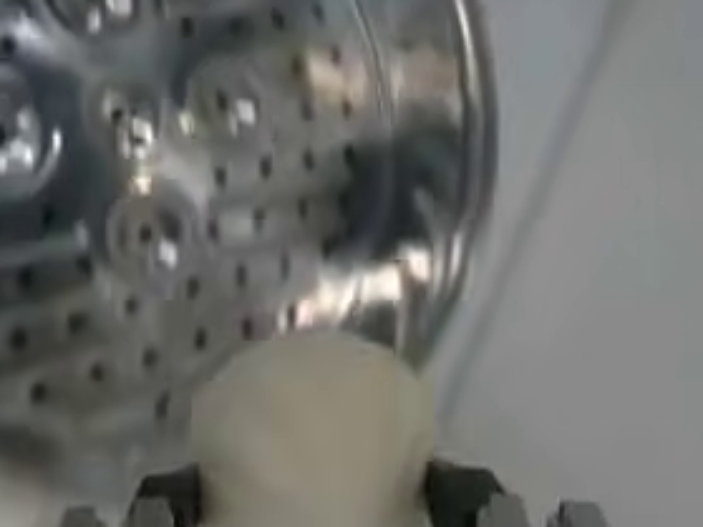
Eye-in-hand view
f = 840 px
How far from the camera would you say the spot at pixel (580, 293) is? Its depth is about 608mm.
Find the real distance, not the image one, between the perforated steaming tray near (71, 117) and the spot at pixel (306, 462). Best guess: 190mm.
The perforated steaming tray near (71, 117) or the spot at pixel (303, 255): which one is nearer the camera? That would be the perforated steaming tray near (71, 117).
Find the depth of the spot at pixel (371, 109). Somewhere near 407mm.
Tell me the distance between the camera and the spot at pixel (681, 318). It's 537mm away.
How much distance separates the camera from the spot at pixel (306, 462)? I'd estimate 222mm.
